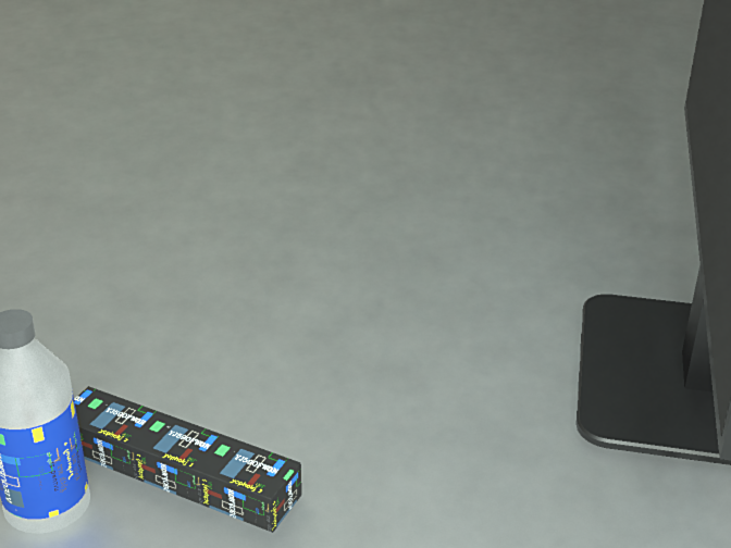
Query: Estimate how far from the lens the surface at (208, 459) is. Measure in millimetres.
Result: 866
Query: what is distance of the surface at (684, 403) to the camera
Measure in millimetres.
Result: 968
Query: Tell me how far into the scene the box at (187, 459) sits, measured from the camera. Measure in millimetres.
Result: 866
